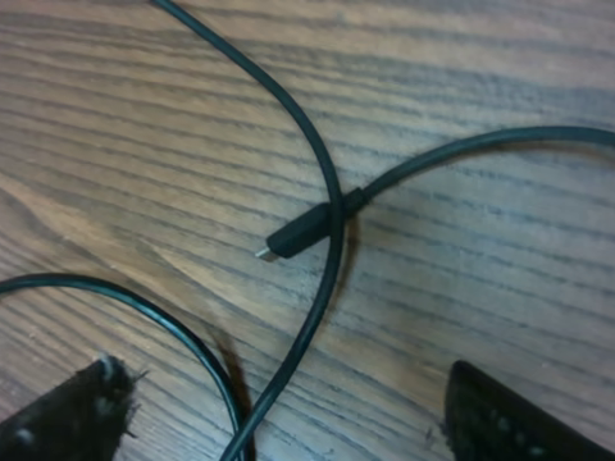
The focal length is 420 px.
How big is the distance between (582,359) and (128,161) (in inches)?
6.71

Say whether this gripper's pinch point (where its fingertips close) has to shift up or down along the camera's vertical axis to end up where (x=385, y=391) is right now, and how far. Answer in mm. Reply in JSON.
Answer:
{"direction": "down", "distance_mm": 19}

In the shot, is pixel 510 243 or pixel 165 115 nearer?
pixel 510 243

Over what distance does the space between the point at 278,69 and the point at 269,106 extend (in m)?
0.014

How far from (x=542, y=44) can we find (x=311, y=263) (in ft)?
0.341

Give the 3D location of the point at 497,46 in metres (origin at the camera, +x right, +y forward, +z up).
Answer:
(0.063, 0.138, 0.061)

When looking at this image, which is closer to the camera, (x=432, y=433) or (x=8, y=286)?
(x=432, y=433)

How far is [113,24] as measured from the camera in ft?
0.538

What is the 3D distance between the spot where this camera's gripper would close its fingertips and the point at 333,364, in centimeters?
5.1

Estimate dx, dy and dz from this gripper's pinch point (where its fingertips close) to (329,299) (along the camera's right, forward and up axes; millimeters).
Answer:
(11, 49, 11)

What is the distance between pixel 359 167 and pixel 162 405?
11.3cm

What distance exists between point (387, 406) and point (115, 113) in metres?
0.149

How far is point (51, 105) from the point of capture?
0.548 feet

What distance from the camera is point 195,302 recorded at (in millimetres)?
152

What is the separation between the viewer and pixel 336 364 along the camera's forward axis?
0.467 feet

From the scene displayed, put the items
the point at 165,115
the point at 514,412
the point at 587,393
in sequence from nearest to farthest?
the point at 514,412, the point at 587,393, the point at 165,115

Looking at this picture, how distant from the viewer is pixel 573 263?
13.1cm

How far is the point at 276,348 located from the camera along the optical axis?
146 mm

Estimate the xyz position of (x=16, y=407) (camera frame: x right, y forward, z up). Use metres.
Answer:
(-0.119, 0.163, -0.072)

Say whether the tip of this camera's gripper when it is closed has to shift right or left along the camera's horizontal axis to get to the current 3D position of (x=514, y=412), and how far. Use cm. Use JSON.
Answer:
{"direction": "right", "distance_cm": 3.8}

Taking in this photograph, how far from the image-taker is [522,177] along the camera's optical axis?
5.32 inches

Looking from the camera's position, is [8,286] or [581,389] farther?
[8,286]

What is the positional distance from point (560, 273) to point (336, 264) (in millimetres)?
70

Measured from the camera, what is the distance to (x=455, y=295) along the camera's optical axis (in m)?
0.137

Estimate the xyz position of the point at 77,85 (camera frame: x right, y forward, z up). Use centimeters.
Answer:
(-9.4, 16.6, 6.0)

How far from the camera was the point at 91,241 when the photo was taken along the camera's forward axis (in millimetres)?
161

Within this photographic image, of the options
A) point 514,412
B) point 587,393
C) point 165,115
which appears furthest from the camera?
point 165,115
